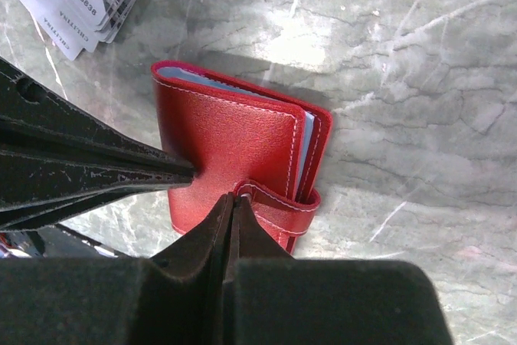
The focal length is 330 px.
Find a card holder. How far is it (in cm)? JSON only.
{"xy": [249, 133], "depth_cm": 13.9}
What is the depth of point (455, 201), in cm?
12.9
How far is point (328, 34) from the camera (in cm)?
11.4
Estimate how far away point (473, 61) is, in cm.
10.0
